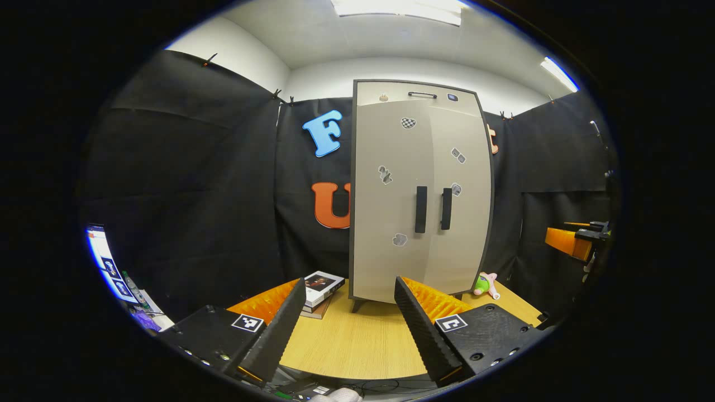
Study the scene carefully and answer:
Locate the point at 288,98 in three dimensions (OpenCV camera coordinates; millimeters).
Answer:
(-486, -850, 1009)

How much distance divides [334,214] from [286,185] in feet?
1.182

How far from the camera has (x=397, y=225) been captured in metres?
0.525

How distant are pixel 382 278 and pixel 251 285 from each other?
0.776 meters

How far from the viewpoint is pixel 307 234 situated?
104.1 cm

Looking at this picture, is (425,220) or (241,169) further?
(241,169)

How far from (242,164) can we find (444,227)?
3.160 feet

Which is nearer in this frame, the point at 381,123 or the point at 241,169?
the point at 381,123

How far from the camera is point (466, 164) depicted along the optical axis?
0.494 metres

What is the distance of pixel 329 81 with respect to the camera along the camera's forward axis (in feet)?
4.861

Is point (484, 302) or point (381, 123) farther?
point (484, 302)

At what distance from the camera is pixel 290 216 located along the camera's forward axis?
1.032 meters

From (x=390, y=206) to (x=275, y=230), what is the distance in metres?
0.788

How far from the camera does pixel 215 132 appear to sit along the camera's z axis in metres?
0.590

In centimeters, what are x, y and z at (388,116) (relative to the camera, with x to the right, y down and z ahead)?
(10.3, -31.4, 50.3)

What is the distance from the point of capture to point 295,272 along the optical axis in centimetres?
106.9

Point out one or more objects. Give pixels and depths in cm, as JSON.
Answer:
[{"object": "cabinet", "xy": [419, 190], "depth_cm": 49.5}]

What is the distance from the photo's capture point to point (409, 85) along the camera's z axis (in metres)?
0.509
